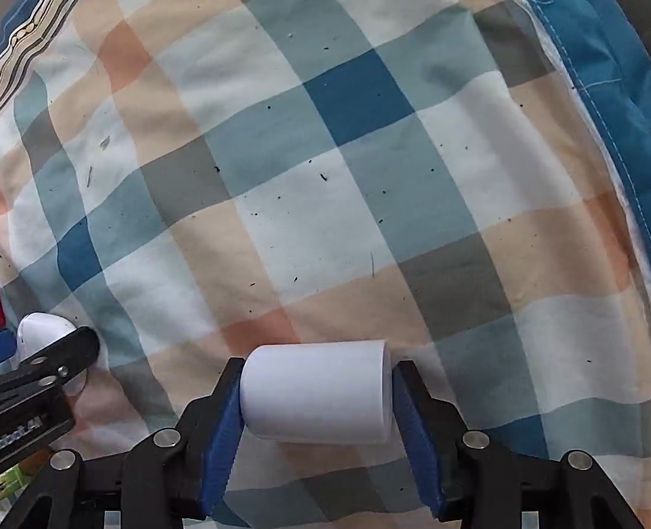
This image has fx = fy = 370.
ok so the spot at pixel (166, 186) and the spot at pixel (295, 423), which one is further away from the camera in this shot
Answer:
The spot at pixel (166, 186).
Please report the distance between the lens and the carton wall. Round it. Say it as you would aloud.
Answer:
Carton wall not found.
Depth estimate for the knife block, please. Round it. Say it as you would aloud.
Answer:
No knife block in this image.
